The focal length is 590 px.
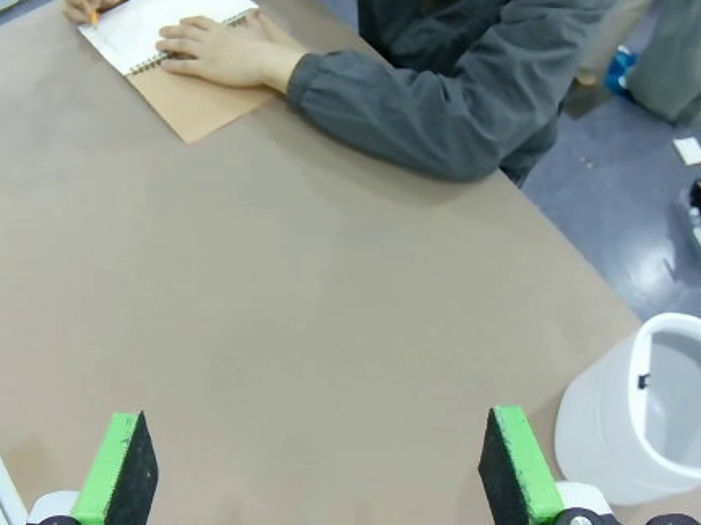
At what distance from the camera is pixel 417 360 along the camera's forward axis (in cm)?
53.4

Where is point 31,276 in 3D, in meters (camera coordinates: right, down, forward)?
(-0.317, 0.014, 0.529)

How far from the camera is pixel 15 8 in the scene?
2000mm

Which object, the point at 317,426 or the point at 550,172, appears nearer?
the point at 317,426

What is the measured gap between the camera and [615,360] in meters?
0.435

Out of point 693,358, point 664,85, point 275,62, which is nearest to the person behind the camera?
point 693,358

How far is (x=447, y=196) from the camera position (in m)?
0.629

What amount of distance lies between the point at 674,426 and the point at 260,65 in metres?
0.583

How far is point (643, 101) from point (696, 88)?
0.242m

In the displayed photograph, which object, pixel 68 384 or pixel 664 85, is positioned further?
pixel 664 85

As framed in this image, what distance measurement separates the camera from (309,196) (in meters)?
0.608

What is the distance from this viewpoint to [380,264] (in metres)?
0.579

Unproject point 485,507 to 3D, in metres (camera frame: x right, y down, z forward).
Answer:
(0.119, 0.213, 0.473)

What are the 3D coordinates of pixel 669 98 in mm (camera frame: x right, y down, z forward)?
(1216, -622, 1957)

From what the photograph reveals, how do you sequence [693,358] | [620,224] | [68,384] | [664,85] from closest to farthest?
[693,358] → [68,384] → [620,224] → [664,85]

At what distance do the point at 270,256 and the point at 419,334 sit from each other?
0.162 metres

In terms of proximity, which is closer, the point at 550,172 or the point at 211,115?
the point at 211,115

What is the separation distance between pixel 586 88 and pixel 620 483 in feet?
6.545

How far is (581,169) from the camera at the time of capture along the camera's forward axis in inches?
74.50

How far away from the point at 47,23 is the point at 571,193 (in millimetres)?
1613

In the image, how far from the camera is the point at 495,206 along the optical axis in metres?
0.630

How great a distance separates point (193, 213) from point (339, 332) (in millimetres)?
194

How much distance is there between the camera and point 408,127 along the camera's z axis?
22.99 inches
